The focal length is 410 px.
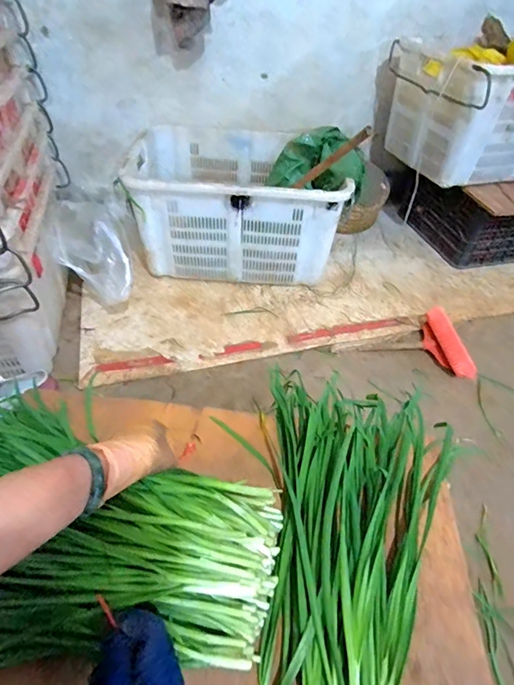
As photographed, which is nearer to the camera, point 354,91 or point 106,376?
point 106,376

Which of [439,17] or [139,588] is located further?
[439,17]

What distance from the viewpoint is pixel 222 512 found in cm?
44.4

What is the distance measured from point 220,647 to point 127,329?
960 millimetres

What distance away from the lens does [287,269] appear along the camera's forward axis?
4.283ft

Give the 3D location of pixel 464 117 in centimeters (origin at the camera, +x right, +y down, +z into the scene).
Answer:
(60.5, -65.7, 119.3)

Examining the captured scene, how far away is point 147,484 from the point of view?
459 mm

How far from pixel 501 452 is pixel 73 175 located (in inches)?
61.73

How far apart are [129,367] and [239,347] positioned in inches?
12.13

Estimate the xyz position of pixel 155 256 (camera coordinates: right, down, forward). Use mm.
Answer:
(-327, -276, 1314)

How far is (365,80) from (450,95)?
1.536 ft

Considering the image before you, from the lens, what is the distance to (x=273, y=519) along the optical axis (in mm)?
490

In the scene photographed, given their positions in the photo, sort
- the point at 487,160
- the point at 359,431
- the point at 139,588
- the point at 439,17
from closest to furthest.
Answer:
the point at 139,588 → the point at 359,431 → the point at 487,160 → the point at 439,17

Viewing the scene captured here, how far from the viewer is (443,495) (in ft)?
1.725

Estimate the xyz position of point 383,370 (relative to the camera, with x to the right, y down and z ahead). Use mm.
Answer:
(345, 77, 1115)

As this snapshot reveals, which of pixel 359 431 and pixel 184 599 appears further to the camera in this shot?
pixel 359 431

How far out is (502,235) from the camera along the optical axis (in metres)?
1.397

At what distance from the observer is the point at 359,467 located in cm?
53.8

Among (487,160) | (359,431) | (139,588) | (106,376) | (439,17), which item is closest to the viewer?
(139,588)

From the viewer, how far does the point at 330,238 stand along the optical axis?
1234 millimetres

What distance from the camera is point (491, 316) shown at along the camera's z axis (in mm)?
1286

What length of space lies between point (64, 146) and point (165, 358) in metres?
0.839

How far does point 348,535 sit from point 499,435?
0.730m
